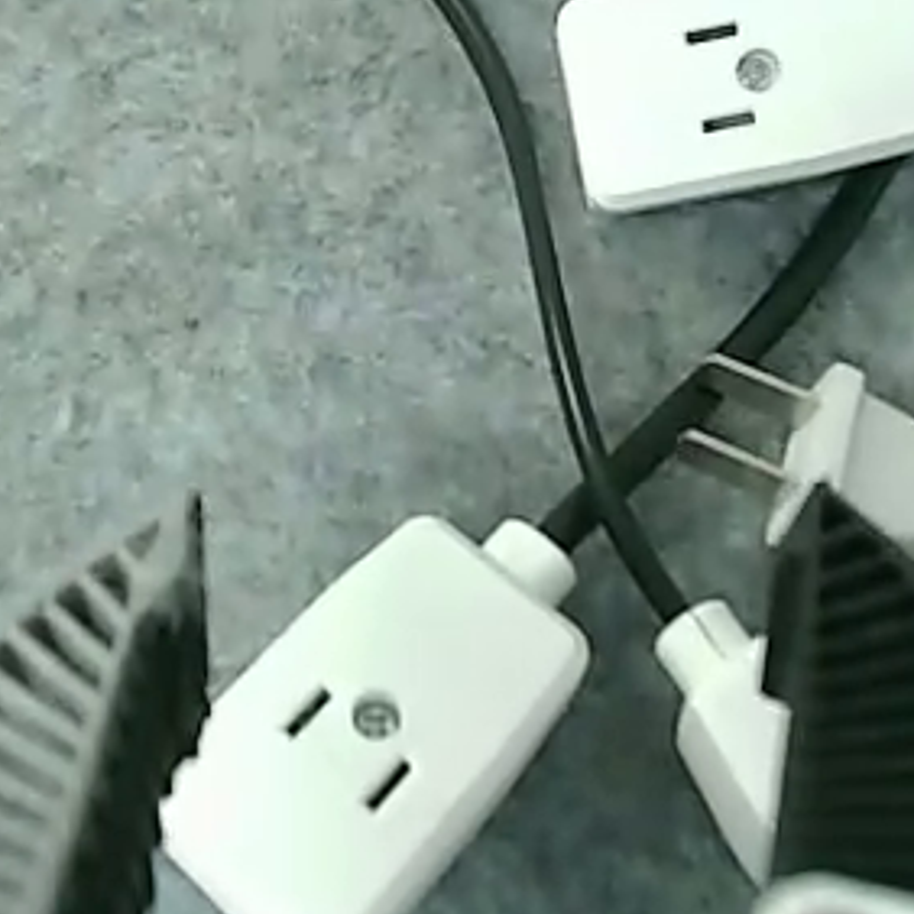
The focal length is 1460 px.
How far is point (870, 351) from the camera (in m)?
0.200
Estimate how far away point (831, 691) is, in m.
0.100
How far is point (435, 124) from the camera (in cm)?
22.4
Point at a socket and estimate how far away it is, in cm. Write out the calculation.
Position in the image: (374, 750)
Endpoints: (275, 643), (488, 818)
Apparent span = √((488 - 275)² + (818 - 643)²) = 276 px
True span ≈ 3.1 cm
Depth = focal length × true span / apparent span = 1460 × 3.1 / 276 = 16.4 cm
